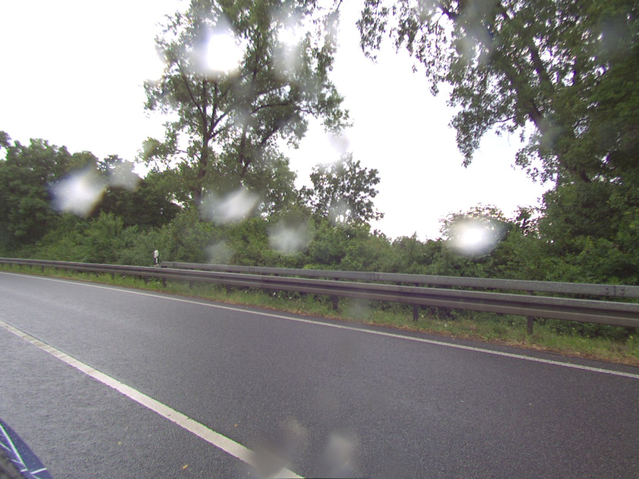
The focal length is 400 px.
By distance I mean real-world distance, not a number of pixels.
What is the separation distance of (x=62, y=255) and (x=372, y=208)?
23.3 metres

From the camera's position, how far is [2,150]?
33.6m

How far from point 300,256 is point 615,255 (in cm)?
747

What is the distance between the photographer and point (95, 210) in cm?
2851

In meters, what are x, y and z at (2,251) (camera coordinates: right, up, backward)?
(-27.64, -0.99, -35.02)

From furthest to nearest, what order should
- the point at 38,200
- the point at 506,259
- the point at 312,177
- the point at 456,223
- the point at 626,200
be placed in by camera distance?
the point at 312,177 > the point at 38,200 > the point at 456,223 > the point at 506,259 > the point at 626,200

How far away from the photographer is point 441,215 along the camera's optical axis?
1337 centimetres

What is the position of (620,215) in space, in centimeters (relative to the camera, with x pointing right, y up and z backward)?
(599, 46, -789)

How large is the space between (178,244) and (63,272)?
325 inches

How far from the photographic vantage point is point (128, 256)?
17.5 meters

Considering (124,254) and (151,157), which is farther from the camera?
(151,157)

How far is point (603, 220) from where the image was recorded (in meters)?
9.12

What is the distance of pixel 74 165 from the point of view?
109 ft

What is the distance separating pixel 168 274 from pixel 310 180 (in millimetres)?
30843

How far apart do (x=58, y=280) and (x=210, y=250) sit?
7.48m

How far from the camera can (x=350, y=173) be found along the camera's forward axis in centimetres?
3791

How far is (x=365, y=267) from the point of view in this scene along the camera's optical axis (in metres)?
10.9

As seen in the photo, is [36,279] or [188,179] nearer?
[36,279]

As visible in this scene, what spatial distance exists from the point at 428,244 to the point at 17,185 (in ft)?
111

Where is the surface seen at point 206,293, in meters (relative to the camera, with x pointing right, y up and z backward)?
(-3.57, -1.64, -12.59)

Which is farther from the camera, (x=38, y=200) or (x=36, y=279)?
(x=38, y=200)

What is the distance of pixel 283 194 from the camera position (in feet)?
104

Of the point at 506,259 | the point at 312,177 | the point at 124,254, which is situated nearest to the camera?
the point at 506,259
